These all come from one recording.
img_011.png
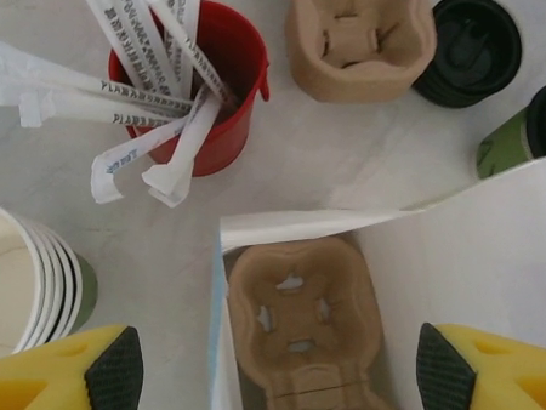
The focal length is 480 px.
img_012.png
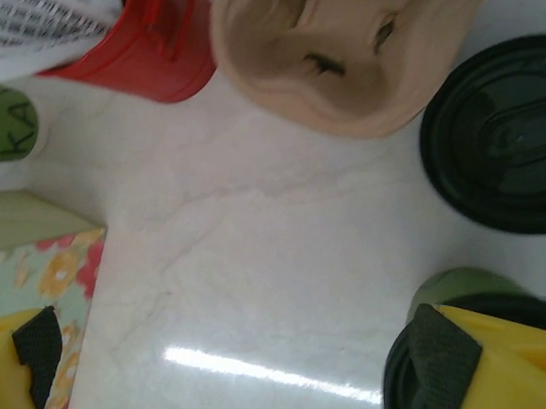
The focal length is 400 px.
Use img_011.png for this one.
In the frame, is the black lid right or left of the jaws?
right
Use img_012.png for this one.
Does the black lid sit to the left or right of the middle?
right
